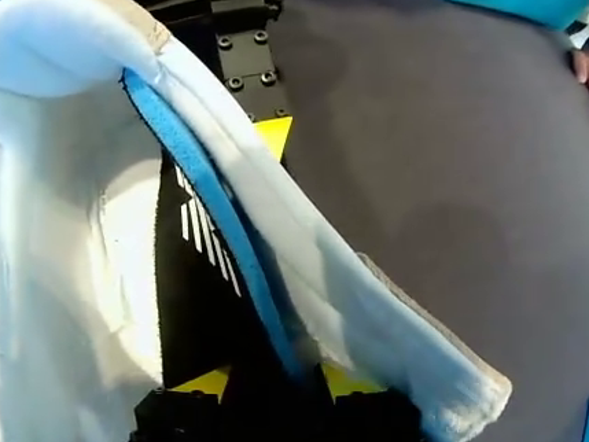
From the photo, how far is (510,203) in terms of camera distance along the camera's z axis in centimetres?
14.9

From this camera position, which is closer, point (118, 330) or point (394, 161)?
point (118, 330)

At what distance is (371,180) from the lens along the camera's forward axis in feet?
0.476

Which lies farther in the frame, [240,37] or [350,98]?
[350,98]

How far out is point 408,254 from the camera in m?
0.139

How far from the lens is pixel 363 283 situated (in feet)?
0.259

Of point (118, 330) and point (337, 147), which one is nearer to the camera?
point (118, 330)

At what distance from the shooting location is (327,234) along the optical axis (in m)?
0.077

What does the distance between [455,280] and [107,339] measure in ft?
0.563

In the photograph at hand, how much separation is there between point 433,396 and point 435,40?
0.755ft

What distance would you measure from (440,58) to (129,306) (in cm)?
24.1

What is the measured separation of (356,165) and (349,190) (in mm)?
14

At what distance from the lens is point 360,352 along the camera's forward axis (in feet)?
0.291

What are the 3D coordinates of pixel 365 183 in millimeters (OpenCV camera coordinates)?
(36, -20, 145)

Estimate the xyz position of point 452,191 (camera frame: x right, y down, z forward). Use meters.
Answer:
(0.090, -0.019, 0.147)

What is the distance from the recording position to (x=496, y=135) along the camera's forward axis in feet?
0.520

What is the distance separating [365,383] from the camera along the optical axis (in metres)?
0.086
